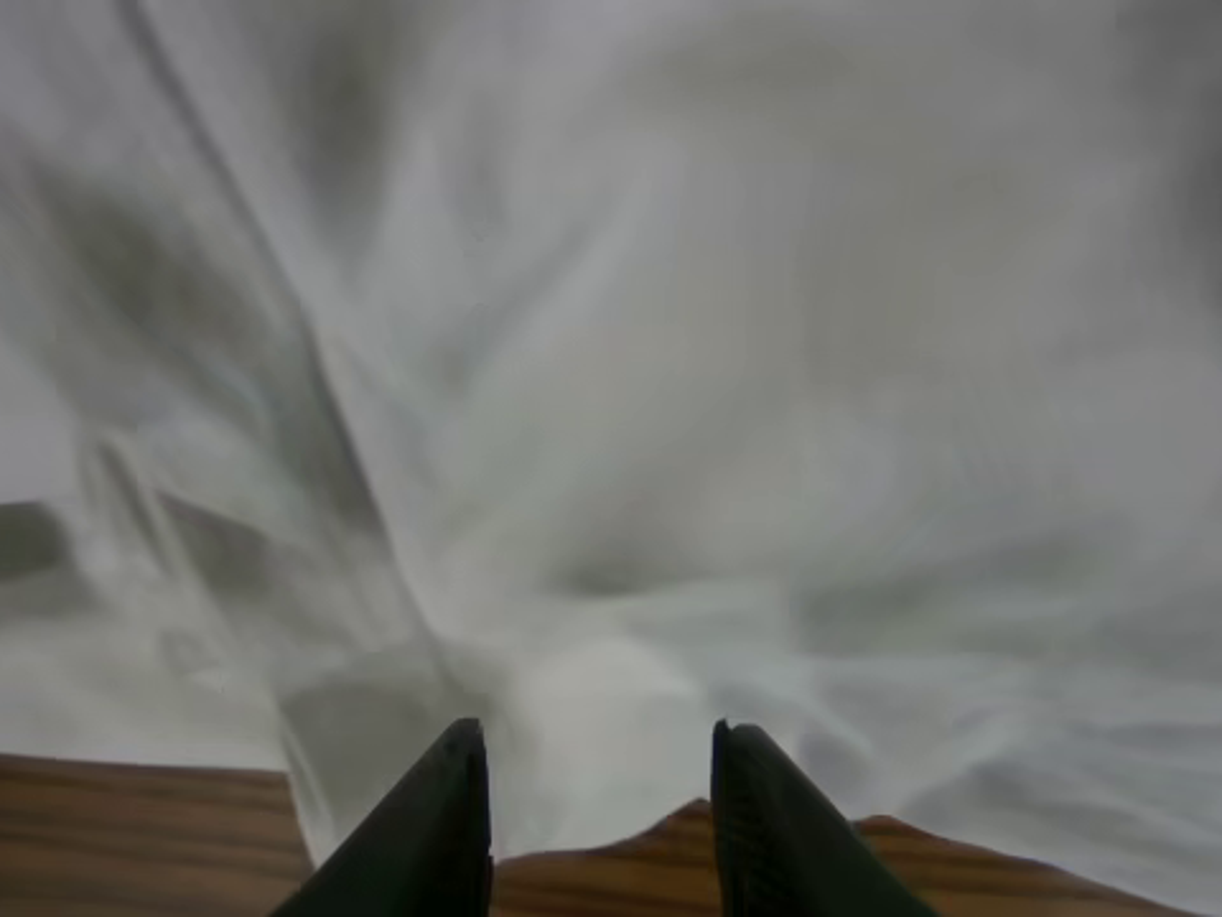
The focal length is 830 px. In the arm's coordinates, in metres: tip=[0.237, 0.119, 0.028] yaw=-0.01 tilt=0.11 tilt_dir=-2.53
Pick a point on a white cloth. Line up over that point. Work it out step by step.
White cloth: pixel (861, 327)
Where the gripper would land: (642, 561)
Gap right in the image: about 0.028 m
Gap up in the image: about 0.041 m
Image right, in the arm's axes = (cos(yaw), sin(yaw)) = (cos(-0.01), sin(-0.01)) = (1.000, -0.010)
Image up, in the arm's axes = (-sin(yaw), cos(yaw)) = (0.010, 1.000)
Move = gap right * image right + gap up * image up = 0.028 * (1.000, -0.010) + 0.041 * (0.010, 1.000) = (0.028, 0.041) m
New position = tip + move = (0.237, 0.119) + (0.028, 0.041) = (0.265, 0.160) m
Distance to move = sqrt(0.028^2 + 0.041^2) = 0.050 m
Lined up before the move (within 0.02 m)? 0.050 >= 0.02, so no
